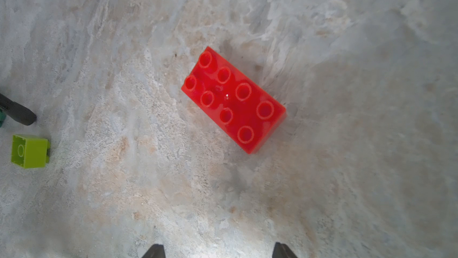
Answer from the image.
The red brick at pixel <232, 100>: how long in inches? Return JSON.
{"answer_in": 2.5}
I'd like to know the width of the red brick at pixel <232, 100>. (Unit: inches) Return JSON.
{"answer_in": 1.3}
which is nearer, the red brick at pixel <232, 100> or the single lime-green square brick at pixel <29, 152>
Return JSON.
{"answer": "red brick"}
